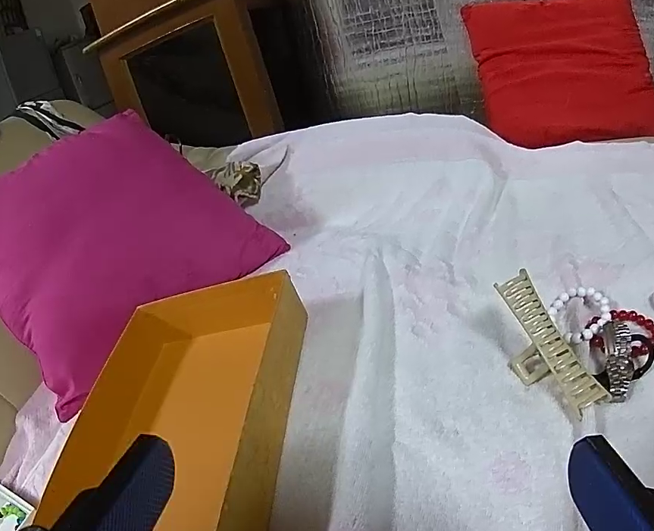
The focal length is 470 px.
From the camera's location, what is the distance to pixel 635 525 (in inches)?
2.45

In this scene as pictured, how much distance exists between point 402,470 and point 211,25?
3.137 ft

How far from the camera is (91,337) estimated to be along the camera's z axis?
48.4 centimetres

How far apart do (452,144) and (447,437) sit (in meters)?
0.51

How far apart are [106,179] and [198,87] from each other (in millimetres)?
536

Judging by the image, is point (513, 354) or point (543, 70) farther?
point (543, 70)

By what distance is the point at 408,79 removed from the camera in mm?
1087

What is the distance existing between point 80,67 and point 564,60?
4.70 metres

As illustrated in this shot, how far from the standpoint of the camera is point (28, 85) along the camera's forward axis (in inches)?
134.17

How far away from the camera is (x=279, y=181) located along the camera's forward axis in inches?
29.93

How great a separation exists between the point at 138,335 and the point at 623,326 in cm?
47.5

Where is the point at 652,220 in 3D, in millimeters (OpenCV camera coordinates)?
(380, -62, 451)

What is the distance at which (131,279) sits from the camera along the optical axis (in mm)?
523

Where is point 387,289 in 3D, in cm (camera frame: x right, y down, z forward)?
(6.3, 2.5, 48.2)

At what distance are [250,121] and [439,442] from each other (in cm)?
89.2

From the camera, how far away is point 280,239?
675 mm

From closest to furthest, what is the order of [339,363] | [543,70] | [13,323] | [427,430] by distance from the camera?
[427,430]
[339,363]
[13,323]
[543,70]

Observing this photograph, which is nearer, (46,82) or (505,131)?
(505,131)

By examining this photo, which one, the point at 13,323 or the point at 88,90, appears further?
the point at 88,90

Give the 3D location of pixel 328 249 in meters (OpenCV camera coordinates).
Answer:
(0.002, -0.021, 0.619)

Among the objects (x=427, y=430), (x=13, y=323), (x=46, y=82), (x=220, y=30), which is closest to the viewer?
(x=427, y=430)

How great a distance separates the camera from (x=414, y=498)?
28.0cm

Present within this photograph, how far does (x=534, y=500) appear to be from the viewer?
25.0cm
